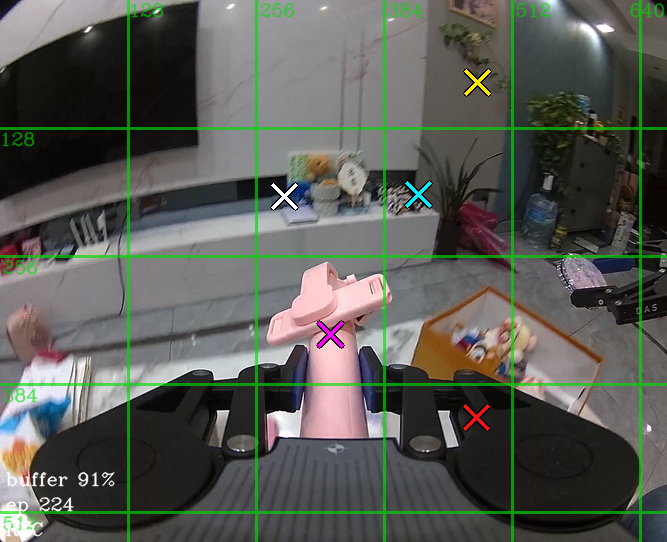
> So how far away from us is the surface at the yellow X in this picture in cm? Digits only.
149.0
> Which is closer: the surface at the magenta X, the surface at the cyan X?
surface at the magenta X
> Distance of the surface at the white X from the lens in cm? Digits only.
153.7
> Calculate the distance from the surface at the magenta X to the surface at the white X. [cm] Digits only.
149.3
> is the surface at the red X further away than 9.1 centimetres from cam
no
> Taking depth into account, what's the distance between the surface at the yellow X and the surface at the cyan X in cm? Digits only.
84.8
